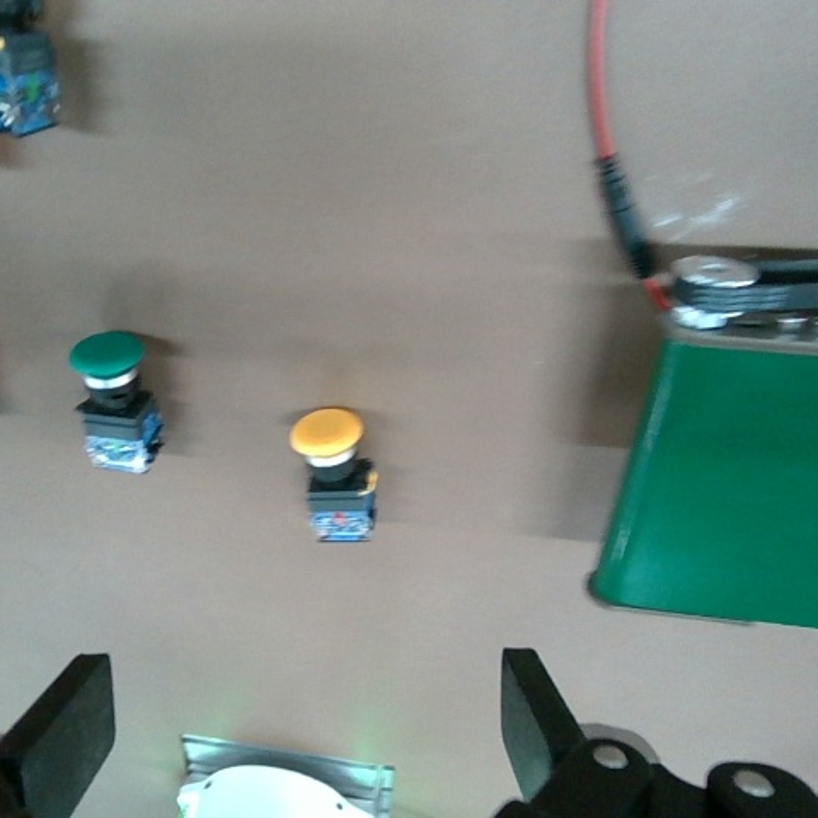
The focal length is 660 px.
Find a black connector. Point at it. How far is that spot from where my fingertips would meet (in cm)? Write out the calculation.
Where the fingertips would meet: pixel (311, 666), depth ≈ 16.4 cm
Black connector: pixel (626, 222), depth ≈ 29.8 cm
Ahead = object depth - fingertip depth = 29.8 - 16.4 = 13.4 cm
Right of the fingertips ≈ 13.4 cm
Down from the fingertips ≈ -15.0 cm
Distance = sqrt(ahead^2 + right^2 + down^2) = sqrt(13.4^2 + 13.4^2 + (-15.0)^2) = 24.2 cm
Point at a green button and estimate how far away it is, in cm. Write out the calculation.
Pixel: (103, 357)
Edge pixels: (70, 364), (141, 346)
Apparent span = sqrt((141 - 70)^2 + (364 - 346)^2) = 73 px
Physical span ≈ 3.8 cm
Depth = focal length * physical span / apparent span = 660 * 3.8 / 73 = 34.4 cm
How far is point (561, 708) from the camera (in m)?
0.12
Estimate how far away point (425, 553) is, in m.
0.43
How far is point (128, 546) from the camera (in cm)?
46.8
